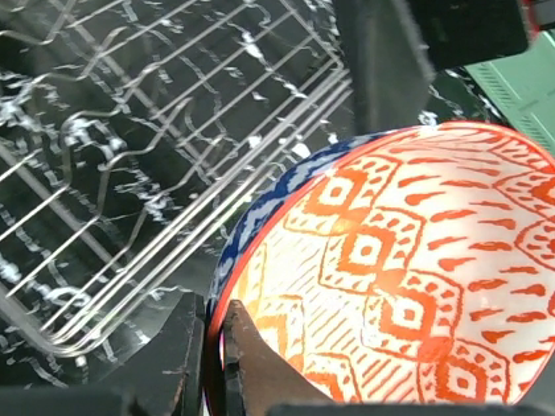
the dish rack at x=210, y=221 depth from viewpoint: 42 centimetres.
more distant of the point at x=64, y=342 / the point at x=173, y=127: The point at x=173, y=127.
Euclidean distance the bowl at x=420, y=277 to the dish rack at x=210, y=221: 25 centimetres.
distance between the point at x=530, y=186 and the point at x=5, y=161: 33 centimetres.
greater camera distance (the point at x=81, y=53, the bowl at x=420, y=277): The point at x=81, y=53.
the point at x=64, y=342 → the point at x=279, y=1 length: 39 centimetres.
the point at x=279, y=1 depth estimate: 53 centimetres.
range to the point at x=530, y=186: 15 centimetres.
